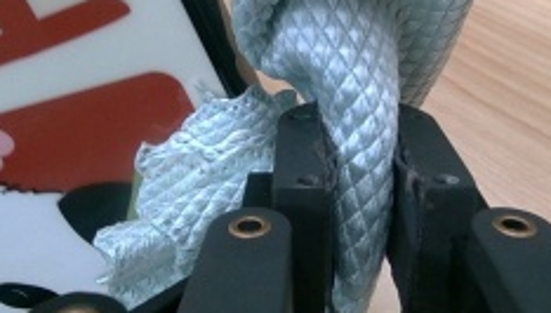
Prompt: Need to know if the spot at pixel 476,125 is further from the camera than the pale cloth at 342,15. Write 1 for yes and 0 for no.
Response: 1

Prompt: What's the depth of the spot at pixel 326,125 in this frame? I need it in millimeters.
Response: Roughly 87 mm from the viewpoint.

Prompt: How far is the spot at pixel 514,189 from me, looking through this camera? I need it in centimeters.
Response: Approximately 23.4 cm.

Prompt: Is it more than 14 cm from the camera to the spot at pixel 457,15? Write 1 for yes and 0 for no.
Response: 0

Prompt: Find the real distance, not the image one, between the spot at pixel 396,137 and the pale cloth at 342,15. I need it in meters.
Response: Around 0.023 m, point to point.

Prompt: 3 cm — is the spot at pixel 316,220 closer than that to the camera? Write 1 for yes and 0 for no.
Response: 0

